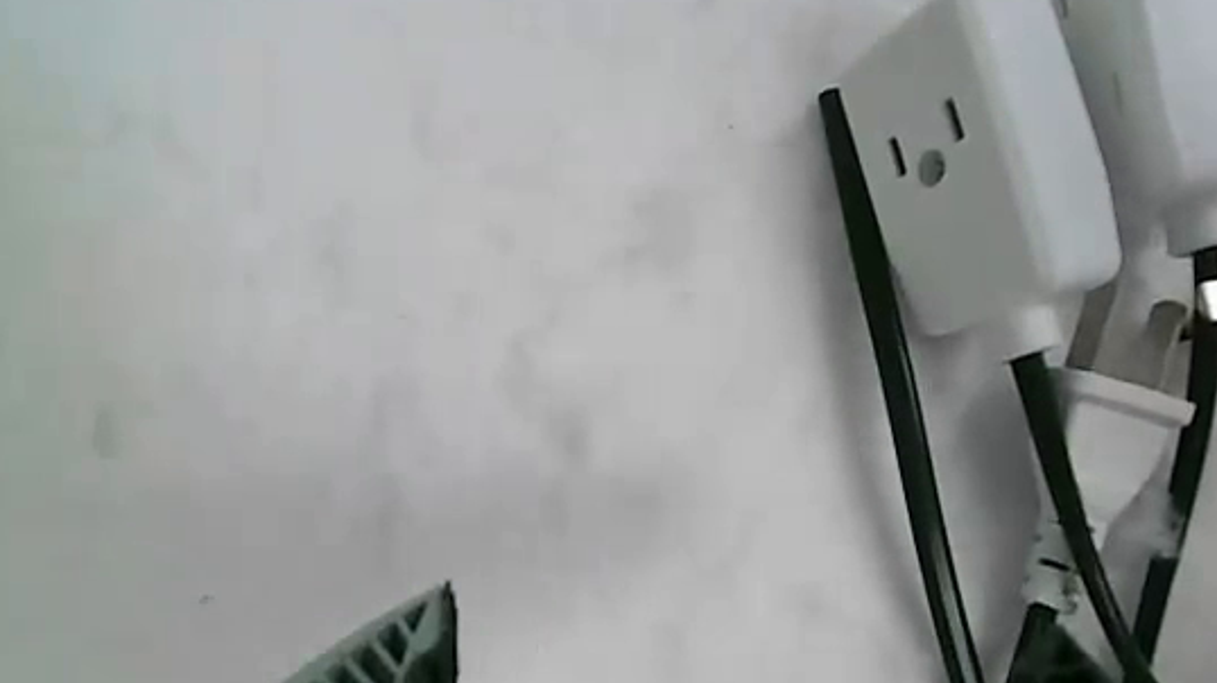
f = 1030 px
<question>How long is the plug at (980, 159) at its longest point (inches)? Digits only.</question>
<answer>2.0</answer>
